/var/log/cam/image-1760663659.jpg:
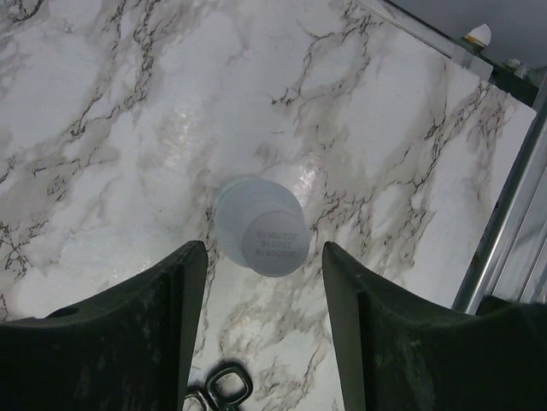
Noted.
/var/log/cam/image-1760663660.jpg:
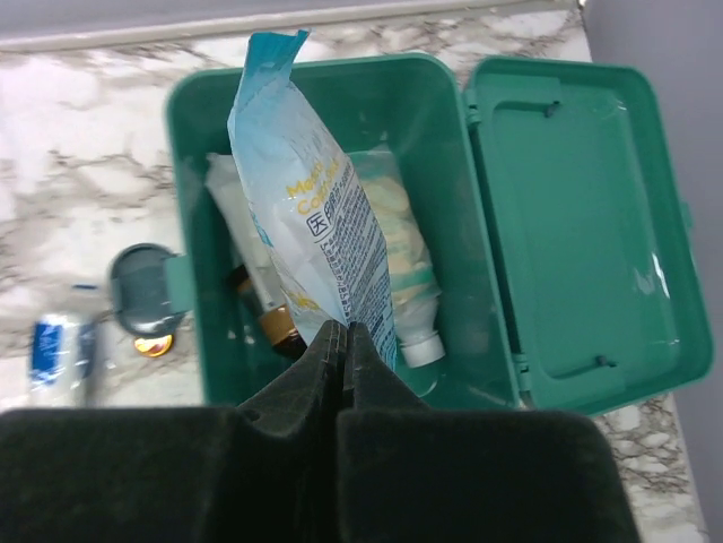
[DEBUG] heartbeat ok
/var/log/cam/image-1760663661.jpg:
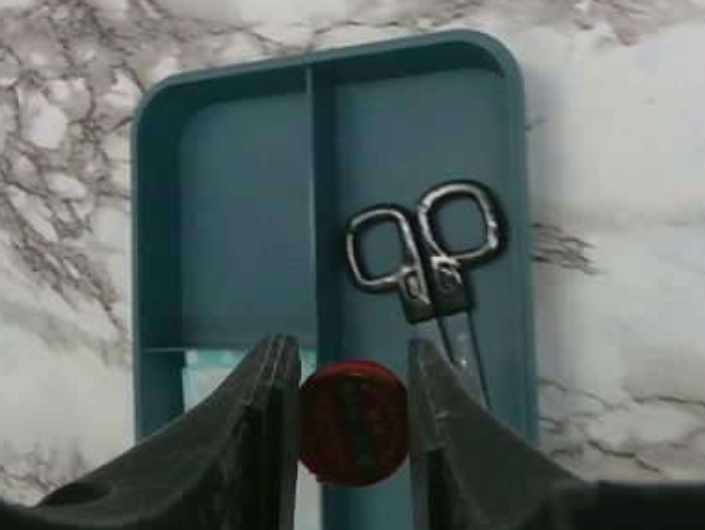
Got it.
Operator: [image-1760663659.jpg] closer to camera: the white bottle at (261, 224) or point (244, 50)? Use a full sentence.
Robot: The nearer to the camera, of the white bottle at (261, 224) and point (244, 50), is the white bottle at (261, 224).
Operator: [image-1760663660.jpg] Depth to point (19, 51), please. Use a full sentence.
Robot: The camera sees point (19, 51) at a depth of 339 millimetres.
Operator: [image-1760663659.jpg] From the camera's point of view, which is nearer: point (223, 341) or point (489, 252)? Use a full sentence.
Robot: Of point (489, 252) and point (223, 341), the one nearer the lens is point (223, 341).
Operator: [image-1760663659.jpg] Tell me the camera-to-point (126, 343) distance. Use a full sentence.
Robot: Point (126, 343) appears at a camera distance of 69 millimetres.
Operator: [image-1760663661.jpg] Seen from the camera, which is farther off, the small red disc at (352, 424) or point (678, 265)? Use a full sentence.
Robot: Measured from the camera, the farther of the small red disc at (352, 424) and point (678, 265) is point (678, 265).
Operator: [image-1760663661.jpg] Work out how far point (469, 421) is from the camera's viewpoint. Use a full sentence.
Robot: The camera is separated from point (469, 421) by 97 millimetres.
